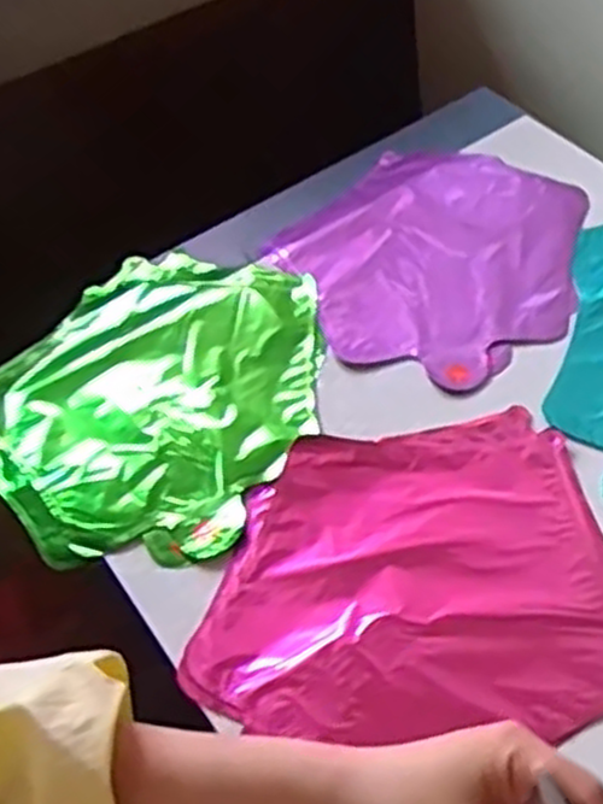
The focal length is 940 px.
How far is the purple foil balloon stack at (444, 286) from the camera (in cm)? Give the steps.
Opposite edges: (262, 257), (574, 255)
Real size ≈ 23.0 cm
Size in the image = √((574 - 262)² + (257 - 255)²) = 312 px
Depth = focal length × real size / size in the image = 940 × 23.0 / 312 = 69.3 cm
